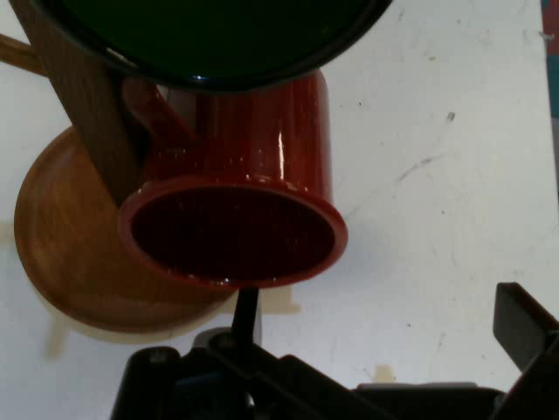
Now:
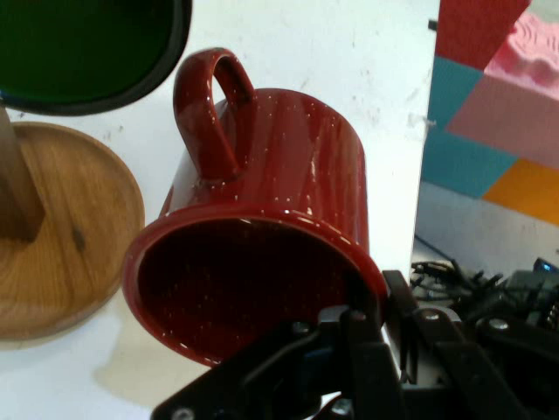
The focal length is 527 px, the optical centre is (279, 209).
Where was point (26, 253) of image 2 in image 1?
hidden
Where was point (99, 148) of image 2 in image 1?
hidden
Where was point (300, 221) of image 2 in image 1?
moved
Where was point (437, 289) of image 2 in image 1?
hidden
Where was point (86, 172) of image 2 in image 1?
hidden
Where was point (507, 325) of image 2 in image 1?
on the gripper
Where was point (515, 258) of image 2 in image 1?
out of view
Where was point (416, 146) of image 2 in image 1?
[538, 65]
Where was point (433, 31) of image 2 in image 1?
out of view
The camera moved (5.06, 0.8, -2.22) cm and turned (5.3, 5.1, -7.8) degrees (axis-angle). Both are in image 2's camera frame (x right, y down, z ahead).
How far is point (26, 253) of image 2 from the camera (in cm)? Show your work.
In image 1: hidden, so can't triangulate
Estimated depth ≈ 32.6 cm
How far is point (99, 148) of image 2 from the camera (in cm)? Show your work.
In image 1: hidden, so can't triangulate
Estimated depth ≈ 36.5 cm
